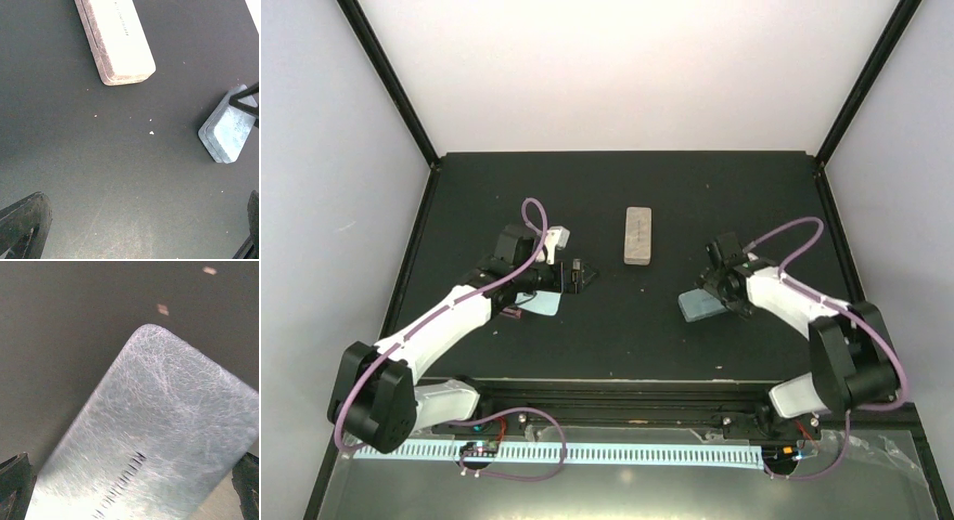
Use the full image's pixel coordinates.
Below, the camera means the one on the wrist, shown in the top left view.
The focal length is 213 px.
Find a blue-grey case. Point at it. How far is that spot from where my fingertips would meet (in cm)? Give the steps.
Where the fingertips would meet: pixel (150, 204), depth ≈ 9.6 cm
Blue-grey case: pixel (228, 130), depth ≈ 33.6 cm
Forward = object depth - fingertip depth = 33.6 - 9.6 = 24.0 cm
Right of the fingertips ≈ 12.6 cm
Down from the fingertips ≈ -3.3 cm
Straight-line distance = √(forward² + right² + down²) = √(24.0² + 12.6² + (-3.3)²) = 27.3 cm
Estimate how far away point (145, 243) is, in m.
0.243
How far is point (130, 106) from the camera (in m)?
0.277
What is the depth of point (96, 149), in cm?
23.6
